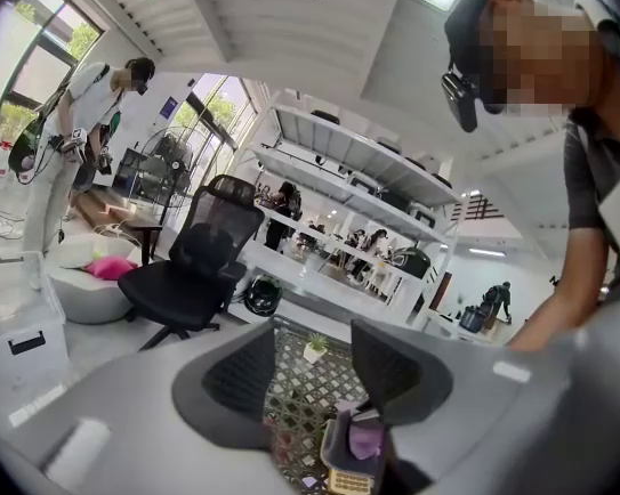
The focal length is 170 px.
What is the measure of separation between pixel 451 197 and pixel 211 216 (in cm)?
198.0

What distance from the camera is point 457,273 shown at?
446.4 centimetres

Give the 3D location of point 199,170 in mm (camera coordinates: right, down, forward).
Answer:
(-3752, -2571, 4912)

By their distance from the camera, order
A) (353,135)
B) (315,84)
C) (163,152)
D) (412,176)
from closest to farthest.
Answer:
(353,135) → (412,176) → (315,84) → (163,152)

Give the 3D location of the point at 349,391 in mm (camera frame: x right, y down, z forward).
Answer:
(115, 427, 415)

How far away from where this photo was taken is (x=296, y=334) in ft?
1.970

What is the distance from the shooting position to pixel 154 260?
154.7 centimetres

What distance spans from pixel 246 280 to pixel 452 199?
204.4 cm

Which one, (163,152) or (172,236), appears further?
(163,152)

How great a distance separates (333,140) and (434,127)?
1530 millimetres

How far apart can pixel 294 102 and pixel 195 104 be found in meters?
3.489

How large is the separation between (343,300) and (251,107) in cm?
801.7

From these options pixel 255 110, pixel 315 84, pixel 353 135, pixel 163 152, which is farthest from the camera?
pixel 255 110

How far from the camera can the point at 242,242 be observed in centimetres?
109.8

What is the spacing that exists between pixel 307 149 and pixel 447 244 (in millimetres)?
1725

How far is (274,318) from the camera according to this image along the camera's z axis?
62.8 centimetres

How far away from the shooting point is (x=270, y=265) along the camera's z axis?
1.360m

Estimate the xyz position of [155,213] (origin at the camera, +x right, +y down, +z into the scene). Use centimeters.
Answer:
(-344.9, -72.0, 305.5)

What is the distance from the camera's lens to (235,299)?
1.376 m

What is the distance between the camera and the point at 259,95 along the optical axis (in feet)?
16.174

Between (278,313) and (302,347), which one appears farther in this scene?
(278,313)

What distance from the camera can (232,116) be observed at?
4988 mm

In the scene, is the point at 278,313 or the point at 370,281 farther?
the point at 370,281
